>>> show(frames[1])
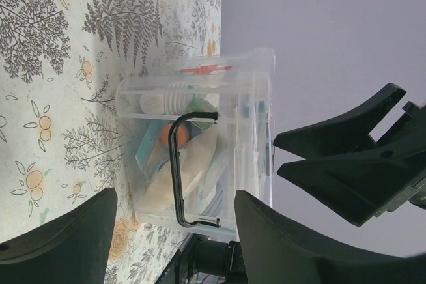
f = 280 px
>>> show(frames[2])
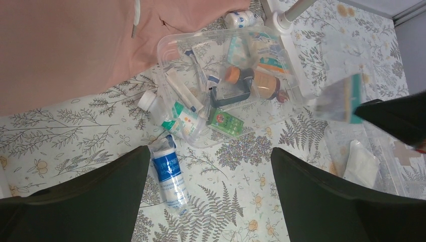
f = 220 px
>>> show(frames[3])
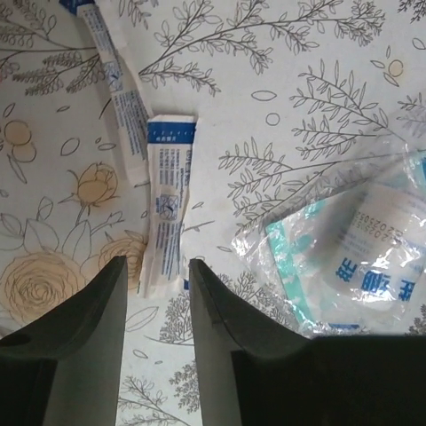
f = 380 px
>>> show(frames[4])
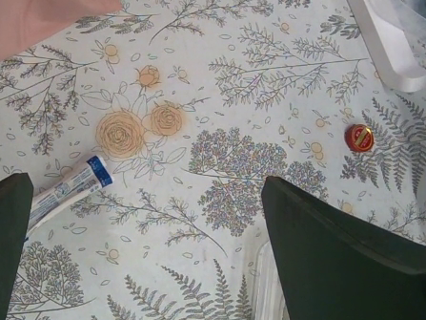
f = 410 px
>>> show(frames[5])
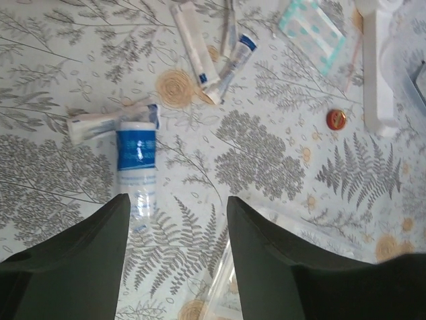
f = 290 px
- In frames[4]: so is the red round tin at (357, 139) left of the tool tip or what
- no
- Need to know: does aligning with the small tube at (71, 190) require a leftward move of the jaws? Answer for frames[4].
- yes
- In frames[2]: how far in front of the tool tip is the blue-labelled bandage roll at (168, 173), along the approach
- About 59 millimetres, forward only.
